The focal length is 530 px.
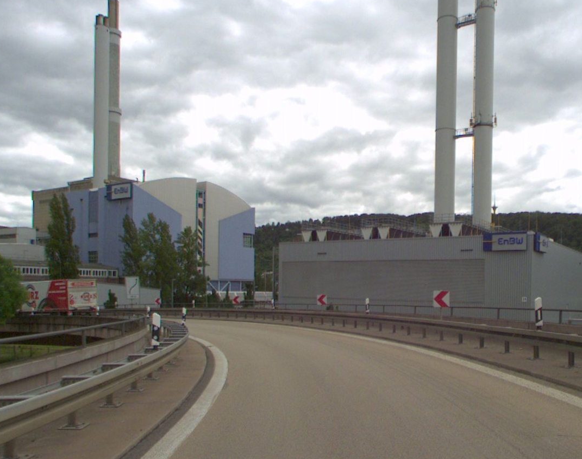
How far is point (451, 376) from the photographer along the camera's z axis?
9.06m

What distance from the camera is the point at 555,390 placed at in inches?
278

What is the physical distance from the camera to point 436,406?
21.8 ft

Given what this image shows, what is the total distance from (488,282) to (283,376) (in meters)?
52.0

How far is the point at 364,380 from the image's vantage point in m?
9.38

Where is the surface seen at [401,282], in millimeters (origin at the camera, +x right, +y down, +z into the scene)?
(13990, 6512, 64472)

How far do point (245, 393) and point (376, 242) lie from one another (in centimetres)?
5974

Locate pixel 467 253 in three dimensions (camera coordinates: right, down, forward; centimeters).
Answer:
(2073, 257, 5936)

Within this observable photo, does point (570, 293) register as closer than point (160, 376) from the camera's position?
No

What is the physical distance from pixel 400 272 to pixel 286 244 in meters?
18.8

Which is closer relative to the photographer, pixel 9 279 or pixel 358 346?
pixel 358 346

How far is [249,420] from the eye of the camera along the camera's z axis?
22.0ft

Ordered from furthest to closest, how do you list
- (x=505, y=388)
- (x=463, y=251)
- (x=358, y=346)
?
(x=463, y=251), (x=358, y=346), (x=505, y=388)

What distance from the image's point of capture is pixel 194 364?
13184 mm

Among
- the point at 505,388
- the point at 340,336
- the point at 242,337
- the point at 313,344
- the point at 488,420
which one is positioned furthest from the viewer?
the point at 242,337

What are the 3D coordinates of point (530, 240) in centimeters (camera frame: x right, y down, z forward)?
(2631, 94, 5479)

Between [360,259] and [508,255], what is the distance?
19.7m

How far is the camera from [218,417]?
23.1 feet

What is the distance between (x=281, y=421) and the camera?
655 centimetres

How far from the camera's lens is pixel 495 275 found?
56837mm

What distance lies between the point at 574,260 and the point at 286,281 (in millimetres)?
43213

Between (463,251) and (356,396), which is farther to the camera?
(463,251)

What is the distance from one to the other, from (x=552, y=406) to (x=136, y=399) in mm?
6104
